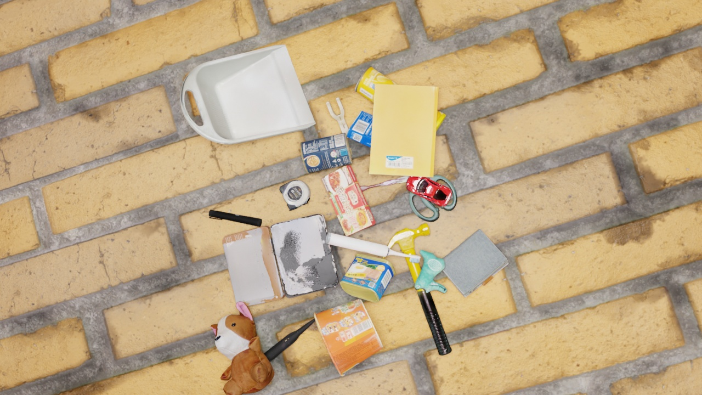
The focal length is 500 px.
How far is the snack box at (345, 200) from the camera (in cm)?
118.5
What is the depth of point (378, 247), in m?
1.12
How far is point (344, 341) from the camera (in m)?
1.07
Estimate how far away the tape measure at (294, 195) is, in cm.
120.6
